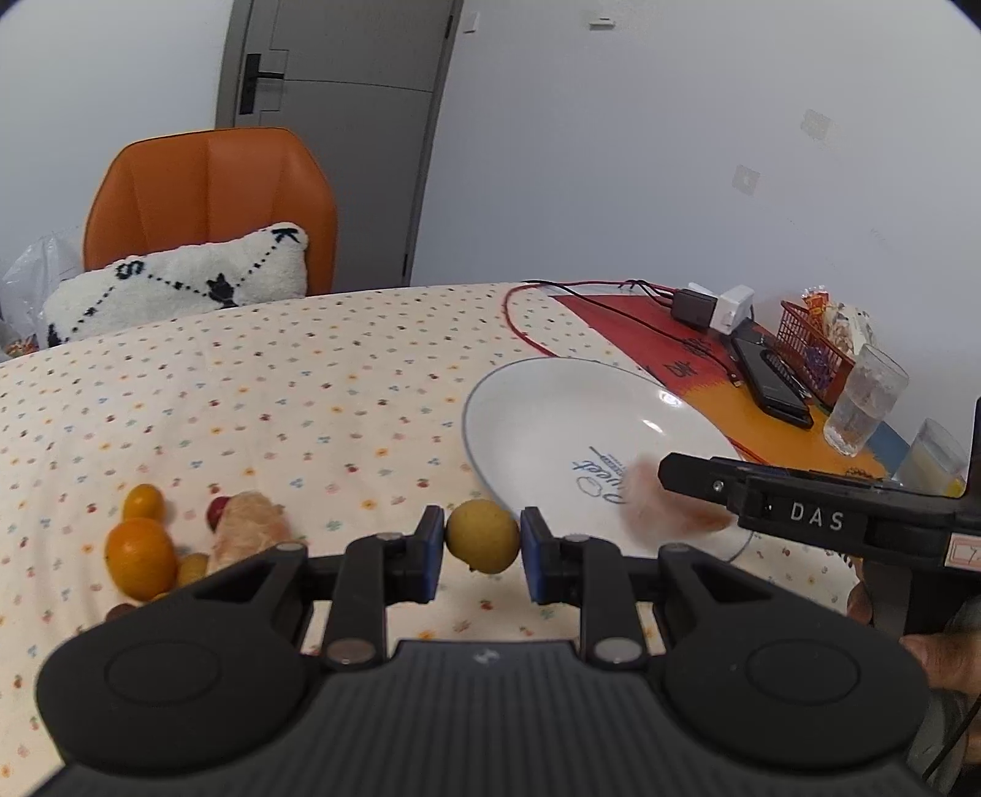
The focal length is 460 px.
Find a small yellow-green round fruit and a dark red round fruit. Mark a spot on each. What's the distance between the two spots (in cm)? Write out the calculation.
Small yellow-green round fruit: at (482, 532), depth ≈ 13.6 cm
Dark red round fruit: at (216, 507), depth ≈ 20.0 cm
Difference across the image ≈ 13.7 cm
Depth difference = 20.0 − 13.6 = 6.4 cm
Total distance = √(difference across the image² + depth difference²) = √(13.7² + 6.4²) = 15.1 cm
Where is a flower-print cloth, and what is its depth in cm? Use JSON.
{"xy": [328, 405], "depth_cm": 31.3}
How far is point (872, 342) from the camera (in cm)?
51.3
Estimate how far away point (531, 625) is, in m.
0.21
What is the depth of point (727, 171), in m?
0.74
